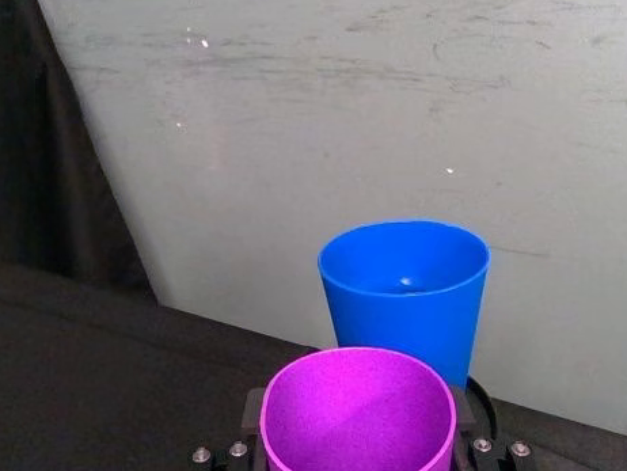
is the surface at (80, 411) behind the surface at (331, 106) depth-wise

No.

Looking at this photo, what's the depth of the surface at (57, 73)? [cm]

80.6

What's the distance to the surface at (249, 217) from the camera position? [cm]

79.8

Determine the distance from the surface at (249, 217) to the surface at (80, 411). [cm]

43.6

